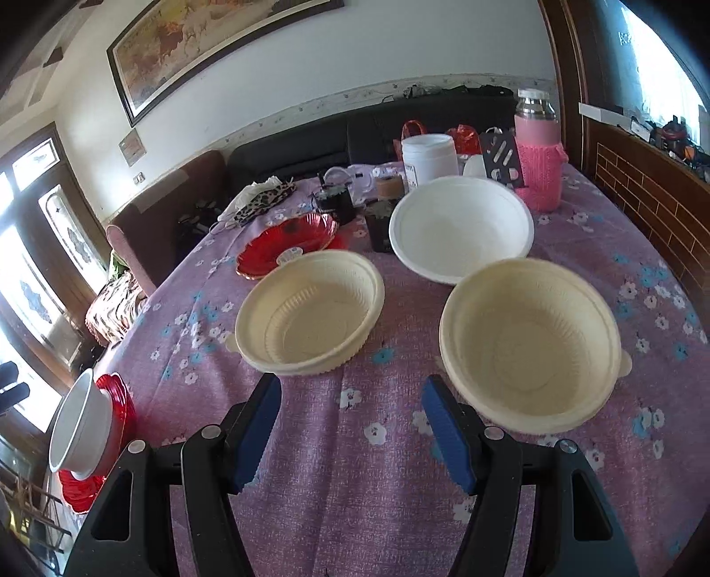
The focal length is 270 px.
- Could you estimate how far the pink knitted bottle sleeve at x=538, y=173 is from the camera? In centimetres, please. Number only.
= 28.0
- Which one is more in the foreground, the smaller red dish at x=289, y=244 or the spot at pixel x=395, y=216?
= spot at pixel x=395, y=216
- Range to the spot at pixel x=428, y=439? In centimetres, please. Number only.
= 17.2
- What depth would a depth sensor at the camera report for the spot at pixel x=258, y=514? In centimetres, please. Number only.
= 15.4
- Could you work out the distance between the pink knitted bottle sleeve at x=538, y=173 and the smaller red dish at x=289, y=244? In centimetres, please. Number only.
= 40.5
- I'd like the distance from the camera to the spot at pixel x=538, y=127. In centimetres, please. Number only.
= 23.7
